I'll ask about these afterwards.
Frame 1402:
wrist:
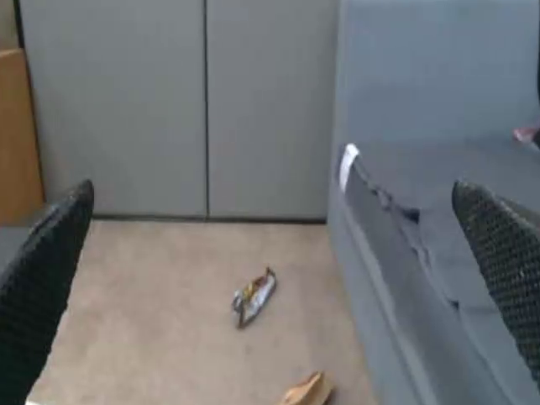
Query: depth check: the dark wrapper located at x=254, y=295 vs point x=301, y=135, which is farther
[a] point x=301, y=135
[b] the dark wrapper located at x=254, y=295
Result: a
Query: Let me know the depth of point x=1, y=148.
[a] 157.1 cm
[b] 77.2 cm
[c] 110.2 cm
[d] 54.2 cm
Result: c
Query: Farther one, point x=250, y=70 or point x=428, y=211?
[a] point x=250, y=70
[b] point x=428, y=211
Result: a
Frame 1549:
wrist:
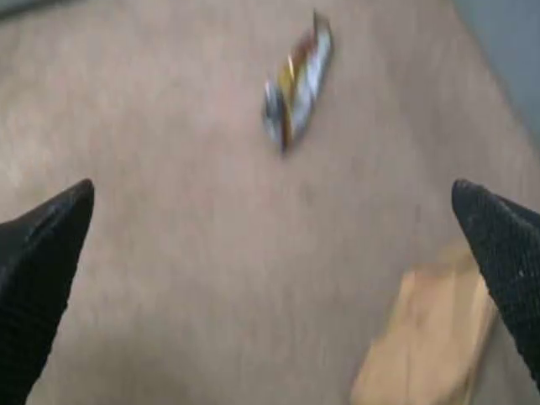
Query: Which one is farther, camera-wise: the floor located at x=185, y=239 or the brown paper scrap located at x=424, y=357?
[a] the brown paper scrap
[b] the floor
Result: b
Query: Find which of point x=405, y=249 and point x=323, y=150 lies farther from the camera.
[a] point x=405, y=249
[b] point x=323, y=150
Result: b
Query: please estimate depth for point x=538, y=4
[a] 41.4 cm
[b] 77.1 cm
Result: a
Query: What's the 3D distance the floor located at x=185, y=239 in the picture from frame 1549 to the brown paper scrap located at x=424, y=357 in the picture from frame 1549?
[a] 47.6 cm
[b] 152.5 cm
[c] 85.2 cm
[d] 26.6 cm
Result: d
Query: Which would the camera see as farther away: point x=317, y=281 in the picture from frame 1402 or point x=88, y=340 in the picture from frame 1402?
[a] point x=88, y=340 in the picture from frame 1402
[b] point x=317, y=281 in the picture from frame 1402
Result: b
